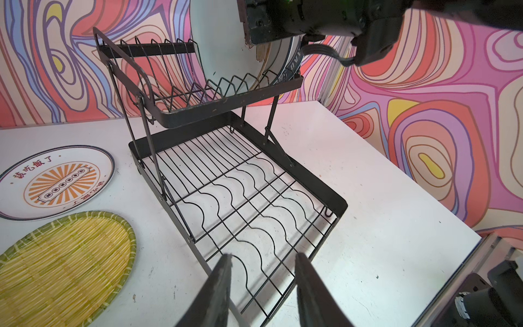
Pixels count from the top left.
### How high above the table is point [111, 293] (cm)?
2.3

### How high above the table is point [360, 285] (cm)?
0.0

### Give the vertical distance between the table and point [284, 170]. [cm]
2.7

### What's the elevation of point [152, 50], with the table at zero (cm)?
23.7

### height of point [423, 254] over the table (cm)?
0.0

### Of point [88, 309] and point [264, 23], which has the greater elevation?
point [264, 23]

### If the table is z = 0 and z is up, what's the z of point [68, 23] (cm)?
20.5

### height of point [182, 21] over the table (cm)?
23.3

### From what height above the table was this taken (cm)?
35.8

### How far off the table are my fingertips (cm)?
25.8

